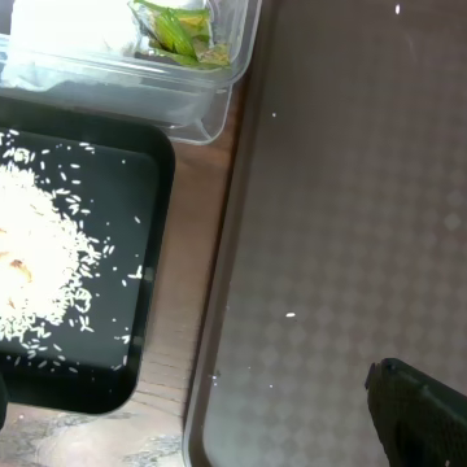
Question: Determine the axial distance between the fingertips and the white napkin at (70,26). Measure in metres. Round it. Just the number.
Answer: 0.26

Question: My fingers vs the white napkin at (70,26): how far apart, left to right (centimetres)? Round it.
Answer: 8 left

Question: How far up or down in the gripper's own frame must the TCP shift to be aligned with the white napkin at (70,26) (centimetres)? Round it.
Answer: 7 up

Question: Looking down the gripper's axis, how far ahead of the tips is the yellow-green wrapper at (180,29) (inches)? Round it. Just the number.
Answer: 6

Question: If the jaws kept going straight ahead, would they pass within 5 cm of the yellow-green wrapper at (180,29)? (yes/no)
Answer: No

